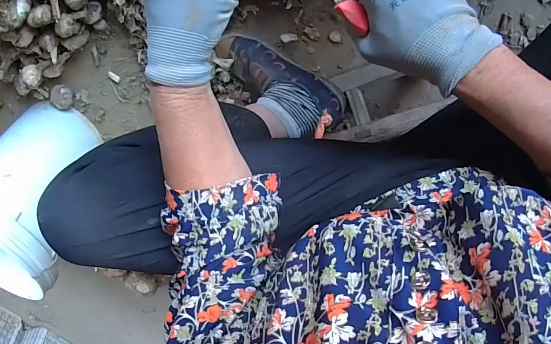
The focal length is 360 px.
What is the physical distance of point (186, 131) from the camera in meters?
0.278

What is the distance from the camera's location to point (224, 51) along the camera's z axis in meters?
0.570

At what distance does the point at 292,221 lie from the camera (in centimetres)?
36.4

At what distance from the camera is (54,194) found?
0.356 meters

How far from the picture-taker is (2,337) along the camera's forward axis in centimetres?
219.3

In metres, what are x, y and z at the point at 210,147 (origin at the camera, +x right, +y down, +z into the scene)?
(-0.052, -0.020, 0.292)

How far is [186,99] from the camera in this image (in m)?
0.269

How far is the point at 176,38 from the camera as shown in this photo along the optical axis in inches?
9.57

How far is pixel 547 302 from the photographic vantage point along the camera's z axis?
0.147 metres

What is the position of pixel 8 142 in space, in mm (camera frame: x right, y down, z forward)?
(-558, -78, 609)

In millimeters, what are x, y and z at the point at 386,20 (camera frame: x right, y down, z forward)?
(80, -112, 239)

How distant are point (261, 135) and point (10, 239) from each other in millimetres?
475

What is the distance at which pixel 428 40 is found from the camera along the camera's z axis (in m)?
0.232
